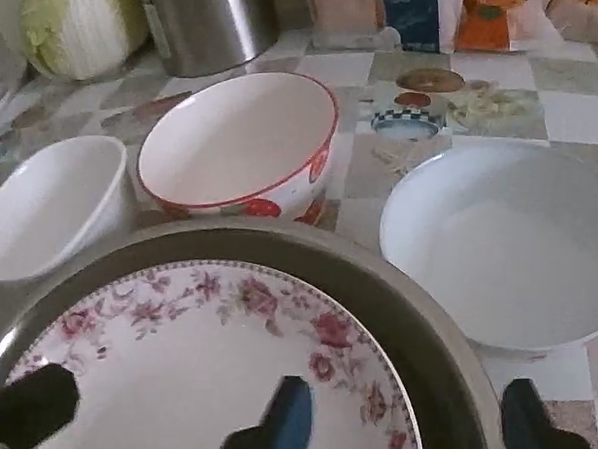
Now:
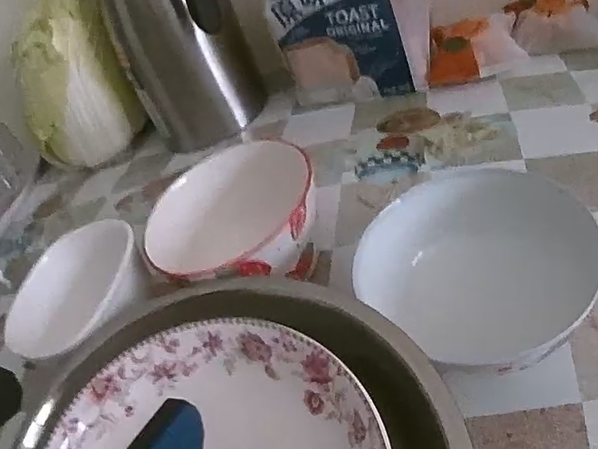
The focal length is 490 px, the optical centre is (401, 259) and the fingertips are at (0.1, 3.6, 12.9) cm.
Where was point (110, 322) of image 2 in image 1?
[88, 248]
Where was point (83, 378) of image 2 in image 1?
[54, 310]
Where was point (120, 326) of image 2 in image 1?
[101, 254]
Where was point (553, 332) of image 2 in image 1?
[592, 327]
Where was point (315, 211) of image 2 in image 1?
[332, 157]
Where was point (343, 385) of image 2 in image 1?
[364, 354]
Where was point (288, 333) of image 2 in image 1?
[302, 288]
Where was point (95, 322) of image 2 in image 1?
[72, 247]
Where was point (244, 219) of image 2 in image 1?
[256, 154]
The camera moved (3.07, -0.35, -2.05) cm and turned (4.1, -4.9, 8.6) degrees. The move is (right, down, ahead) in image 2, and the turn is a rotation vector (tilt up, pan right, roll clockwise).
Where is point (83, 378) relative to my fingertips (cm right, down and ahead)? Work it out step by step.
Same point in image 1: (54, 310)
Lens distortion: too large to triangulate
Estimated depth ≈ 21.5 cm
Right of the camera ≈ -16.9 cm
Down from the camera ≈ 6.3 cm
From the fingertips = (right, down, depth) − fingertips = (-16.9, 6.3, 21.5) − (0.1, 3.6, 12.9) = (-17.0, 2.7, 8.6) cm
Between the fingers? no
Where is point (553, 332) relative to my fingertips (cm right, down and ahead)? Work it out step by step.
Same point in image 1: (592, 327)
Lens distortion: large, but it has little effect on this depth
Without the rotation = (592, 327) rotated by (-4.1, 4.9, -8.6) degrees = (656, 332)
Parallax in x = 656 − 553 = 103 px
Pixels from centre = 656 − 401 = 255 px
Depth = (focal length × move right − pixels from centre × move ahead) / parallax = (490 × 3.07 − 255 × (-2.05)) / 103 = (1504.3 − (-522.75)) / 103 = 2027.05 / 103 = 19.7 cm
Right of the camera ≈ 6.3 cm
Down from the camera ≈ 3.0 cm
From the fingertips = (right, down, depth) − fingertips = (6.3, 3.0, 19.7) − (0.1, 3.6, 12.9) = (6.2, -0.6, 6.8) cm
Between the fingers? no
